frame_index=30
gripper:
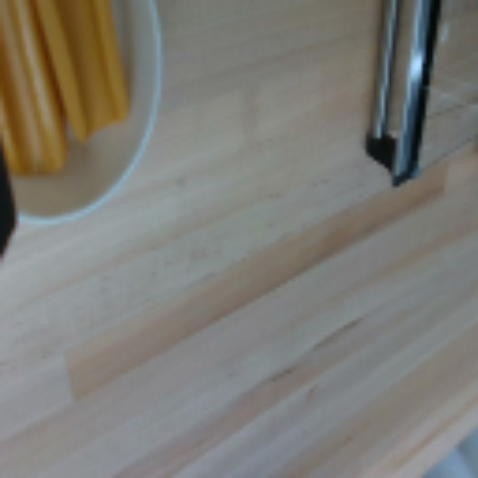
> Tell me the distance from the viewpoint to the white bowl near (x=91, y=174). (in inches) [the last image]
11.0 inches
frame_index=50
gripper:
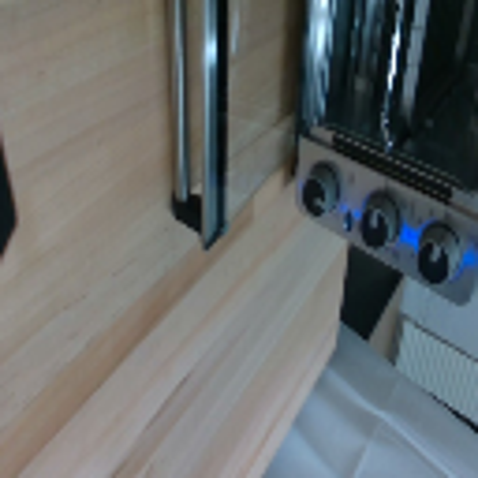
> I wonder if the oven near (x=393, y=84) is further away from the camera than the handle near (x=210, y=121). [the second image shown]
yep
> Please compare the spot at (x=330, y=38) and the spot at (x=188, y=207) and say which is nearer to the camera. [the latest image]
the spot at (x=188, y=207)
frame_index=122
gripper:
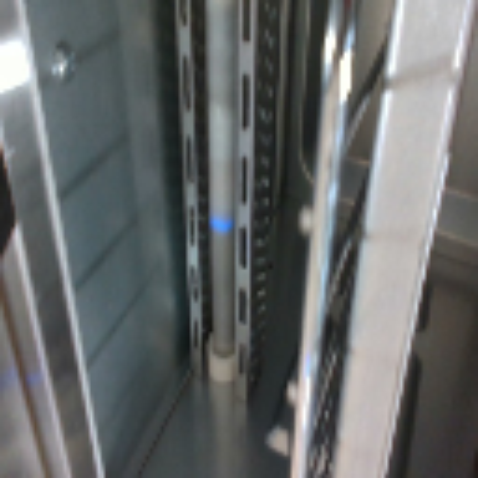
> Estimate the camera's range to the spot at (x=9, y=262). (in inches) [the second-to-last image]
10.7 inches
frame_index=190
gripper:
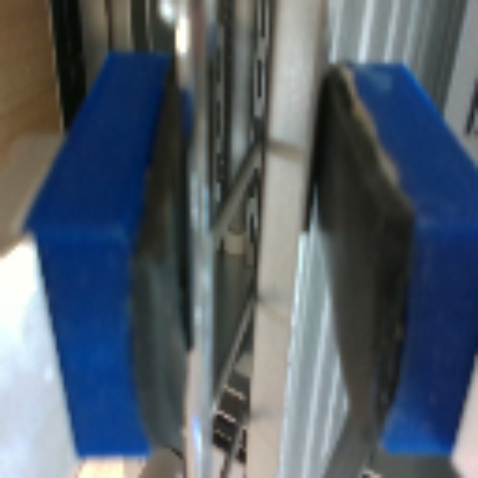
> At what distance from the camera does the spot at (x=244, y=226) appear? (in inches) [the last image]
11.6 inches
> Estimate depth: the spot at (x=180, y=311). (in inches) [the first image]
14.6 inches
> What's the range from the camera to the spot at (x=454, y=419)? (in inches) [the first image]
27.9 inches
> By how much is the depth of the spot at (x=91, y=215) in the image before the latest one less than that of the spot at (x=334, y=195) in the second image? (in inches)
13.3 inches
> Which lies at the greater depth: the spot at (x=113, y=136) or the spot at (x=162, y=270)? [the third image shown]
the spot at (x=162, y=270)
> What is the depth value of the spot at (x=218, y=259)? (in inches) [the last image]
11.7 inches
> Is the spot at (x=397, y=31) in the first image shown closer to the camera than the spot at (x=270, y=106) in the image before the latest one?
nope
